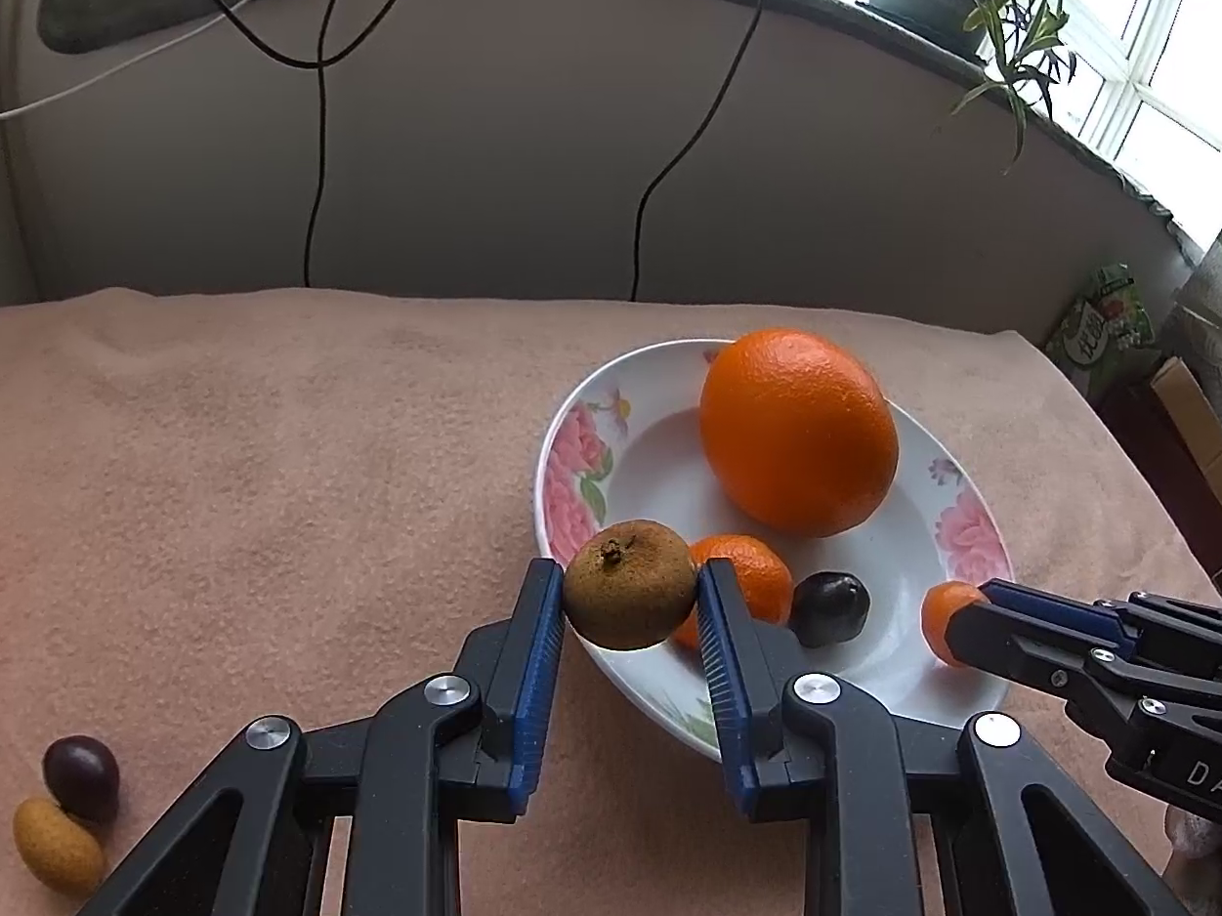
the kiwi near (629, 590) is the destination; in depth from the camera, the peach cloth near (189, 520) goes closer
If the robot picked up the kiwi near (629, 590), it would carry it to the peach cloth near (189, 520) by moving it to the left in the frame.
